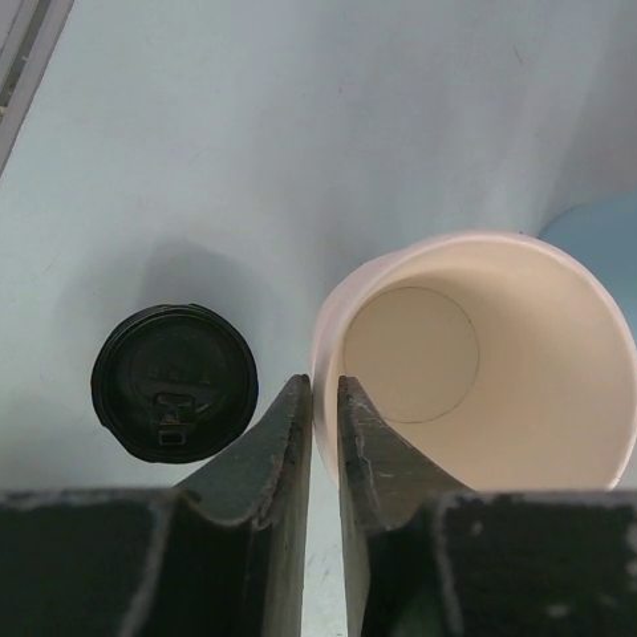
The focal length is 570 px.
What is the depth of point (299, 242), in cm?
37.7
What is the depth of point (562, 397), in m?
0.180
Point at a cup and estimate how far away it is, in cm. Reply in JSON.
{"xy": [473, 325], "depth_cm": 22.5}
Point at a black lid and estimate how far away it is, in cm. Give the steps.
Pixel: (175, 390)
Endpoints: (92, 384), (256, 384)
Span in pixels = 256 − 92 = 164 px
Physical span ≈ 9.4 cm
Depth = focal length × physical span ÷ span in pixels = 570 × 9.4 ÷ 164 = 32.7 cm
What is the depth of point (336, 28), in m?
0.375
